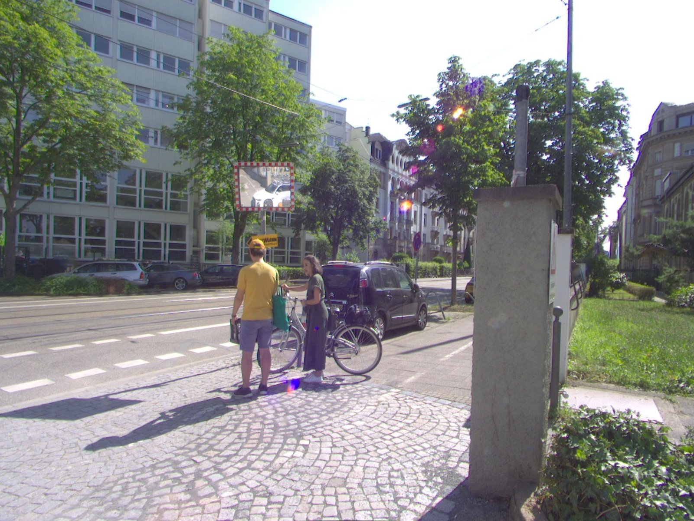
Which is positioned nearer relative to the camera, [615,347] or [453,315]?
[615,347]

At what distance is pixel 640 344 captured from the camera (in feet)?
24.1

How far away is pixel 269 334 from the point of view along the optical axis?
5.01 metres

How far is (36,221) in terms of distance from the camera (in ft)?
105

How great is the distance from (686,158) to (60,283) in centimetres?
5517

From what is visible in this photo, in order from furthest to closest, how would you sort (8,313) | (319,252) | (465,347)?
(319,252) → (8,313) → (465,347)

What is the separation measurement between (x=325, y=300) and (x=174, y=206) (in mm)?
34863

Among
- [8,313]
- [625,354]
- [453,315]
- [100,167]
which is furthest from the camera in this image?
[100,167]

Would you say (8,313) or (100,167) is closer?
(8,313)

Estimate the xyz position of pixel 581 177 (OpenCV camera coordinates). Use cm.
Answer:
(1435, -487, 2621)

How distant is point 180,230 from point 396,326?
3080 cm

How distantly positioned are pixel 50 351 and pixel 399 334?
699 centimetres

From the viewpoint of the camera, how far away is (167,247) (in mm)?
32571

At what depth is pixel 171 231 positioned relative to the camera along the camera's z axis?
32.7 m

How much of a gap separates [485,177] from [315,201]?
22.4 m

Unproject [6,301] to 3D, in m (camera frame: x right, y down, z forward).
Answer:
(-11.45, 1.34, 14.31)

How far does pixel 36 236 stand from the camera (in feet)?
92.3

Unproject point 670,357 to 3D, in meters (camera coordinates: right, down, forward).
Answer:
(4.75, 1.37, 6.23)

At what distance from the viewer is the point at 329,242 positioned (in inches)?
1828

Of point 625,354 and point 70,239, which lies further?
point 70,239

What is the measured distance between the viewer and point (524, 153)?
115 inches

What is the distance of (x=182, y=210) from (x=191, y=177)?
5.19 metres

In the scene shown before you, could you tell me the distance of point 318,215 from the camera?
136ft
